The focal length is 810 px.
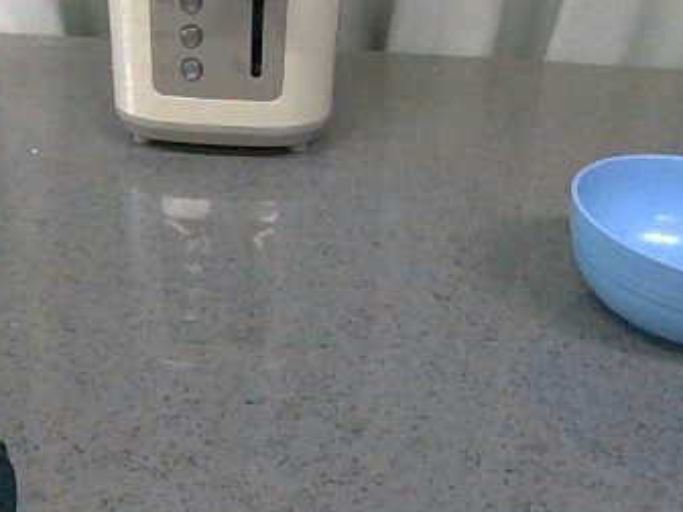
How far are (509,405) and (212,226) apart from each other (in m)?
0.207

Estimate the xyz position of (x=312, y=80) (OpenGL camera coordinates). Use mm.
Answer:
(-20, 113, -531)

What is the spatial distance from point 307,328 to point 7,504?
29.2cm

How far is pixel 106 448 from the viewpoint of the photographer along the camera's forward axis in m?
0.299

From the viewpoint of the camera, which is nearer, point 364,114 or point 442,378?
point 442,378

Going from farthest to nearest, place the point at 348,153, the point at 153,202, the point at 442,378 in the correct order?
the point at 348,153 → the point at 153,202 → the point at 442,378

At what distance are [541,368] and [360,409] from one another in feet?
0.295

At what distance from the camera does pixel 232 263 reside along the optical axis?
17.02 inches

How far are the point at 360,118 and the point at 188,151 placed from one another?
0.153 metres

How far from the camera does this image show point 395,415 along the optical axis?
33.2cm

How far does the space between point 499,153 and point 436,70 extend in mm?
210

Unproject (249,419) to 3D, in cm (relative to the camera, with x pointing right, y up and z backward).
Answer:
(-3.7, -6.6, -32.2)

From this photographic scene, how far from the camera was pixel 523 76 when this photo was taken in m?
0.781

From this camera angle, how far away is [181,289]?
1.330 ft

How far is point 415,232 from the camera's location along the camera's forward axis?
480mm

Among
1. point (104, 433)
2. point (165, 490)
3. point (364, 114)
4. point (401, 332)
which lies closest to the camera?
point (165, 490)

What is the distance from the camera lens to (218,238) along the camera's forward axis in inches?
17.98

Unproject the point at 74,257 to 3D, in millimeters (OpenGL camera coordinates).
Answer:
(-144, 0, -426)

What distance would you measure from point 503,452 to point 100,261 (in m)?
0.230

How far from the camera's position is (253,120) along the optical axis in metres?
0.532

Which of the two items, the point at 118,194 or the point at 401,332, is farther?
the point at 118,194

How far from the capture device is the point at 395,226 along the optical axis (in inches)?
19.13

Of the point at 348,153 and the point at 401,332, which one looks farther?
the point at 348,153
